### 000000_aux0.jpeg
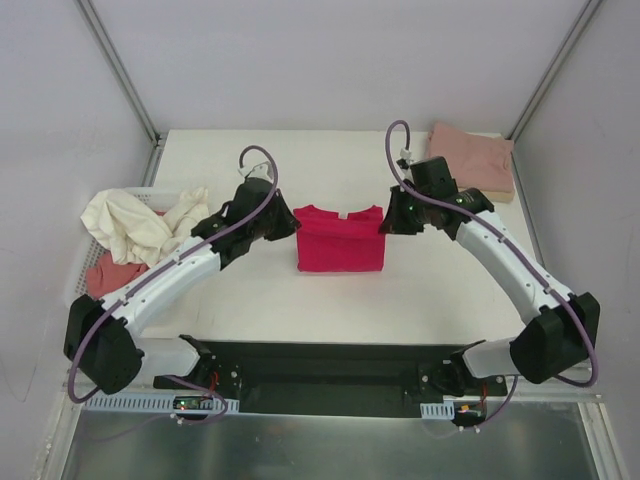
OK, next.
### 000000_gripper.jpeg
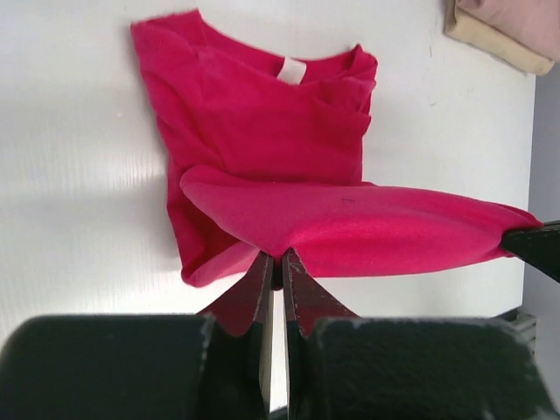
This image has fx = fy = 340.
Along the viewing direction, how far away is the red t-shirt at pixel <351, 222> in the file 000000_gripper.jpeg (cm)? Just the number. 18.1
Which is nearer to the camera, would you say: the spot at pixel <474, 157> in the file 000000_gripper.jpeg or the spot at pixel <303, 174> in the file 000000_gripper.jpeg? spot at pixel <303, 174> in the file 000000_gripper.jpeg
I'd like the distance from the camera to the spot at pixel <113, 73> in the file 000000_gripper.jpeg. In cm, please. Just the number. 26.1
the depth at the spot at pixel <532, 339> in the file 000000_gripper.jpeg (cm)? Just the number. 67.4
